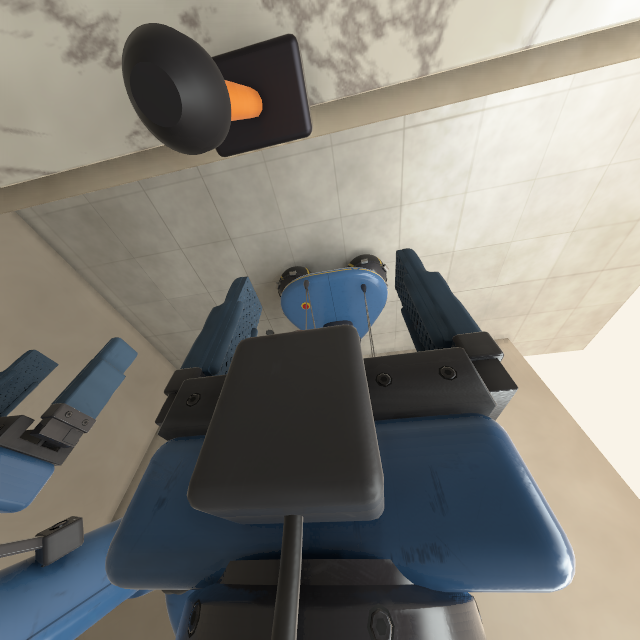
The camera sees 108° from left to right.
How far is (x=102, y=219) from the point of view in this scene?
1.187 meters

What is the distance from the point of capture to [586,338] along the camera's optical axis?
1.789m

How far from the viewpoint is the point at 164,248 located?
4.243 ft

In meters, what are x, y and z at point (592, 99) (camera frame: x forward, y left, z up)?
(0.886, -1.043, 0.844)

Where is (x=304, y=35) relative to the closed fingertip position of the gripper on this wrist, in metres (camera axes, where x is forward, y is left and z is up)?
(0.050, 0.016, 0.228)

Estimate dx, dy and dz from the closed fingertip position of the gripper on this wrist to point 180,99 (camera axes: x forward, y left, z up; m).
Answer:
(-0.077, 0.050, 0.049)

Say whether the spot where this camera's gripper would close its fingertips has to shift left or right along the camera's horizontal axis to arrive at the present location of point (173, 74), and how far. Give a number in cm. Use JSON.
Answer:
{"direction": "left", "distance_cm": 5.0}

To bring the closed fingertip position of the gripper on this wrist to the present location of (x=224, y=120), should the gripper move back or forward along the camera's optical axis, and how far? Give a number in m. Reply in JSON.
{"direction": "back", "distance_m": 0.062}

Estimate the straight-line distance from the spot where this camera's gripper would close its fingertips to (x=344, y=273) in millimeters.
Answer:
970

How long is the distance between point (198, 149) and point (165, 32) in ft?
0.103

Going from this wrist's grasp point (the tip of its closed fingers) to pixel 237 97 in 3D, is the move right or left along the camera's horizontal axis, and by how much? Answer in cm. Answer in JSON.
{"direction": "left", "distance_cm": 4.9}

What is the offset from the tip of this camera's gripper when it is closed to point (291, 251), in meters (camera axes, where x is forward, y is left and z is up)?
(1.149, 0.163, 0.360)

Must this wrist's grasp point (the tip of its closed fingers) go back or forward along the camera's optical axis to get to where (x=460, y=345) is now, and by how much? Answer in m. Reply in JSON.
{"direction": "back", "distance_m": 0.075}

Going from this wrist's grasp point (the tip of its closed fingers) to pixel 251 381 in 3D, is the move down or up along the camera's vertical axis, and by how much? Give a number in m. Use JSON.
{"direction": "down", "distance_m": 0.039}

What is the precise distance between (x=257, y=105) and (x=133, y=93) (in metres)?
0.129

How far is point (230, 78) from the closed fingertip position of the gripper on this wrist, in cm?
17.6

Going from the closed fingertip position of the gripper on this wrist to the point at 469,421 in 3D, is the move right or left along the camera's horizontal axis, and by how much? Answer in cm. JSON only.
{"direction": "right", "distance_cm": 3.4}

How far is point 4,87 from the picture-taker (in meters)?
0.228

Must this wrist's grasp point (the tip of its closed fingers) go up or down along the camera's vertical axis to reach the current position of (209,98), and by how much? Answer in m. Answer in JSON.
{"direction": "up", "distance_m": 0.056}

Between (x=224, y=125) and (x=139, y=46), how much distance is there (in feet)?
0.096
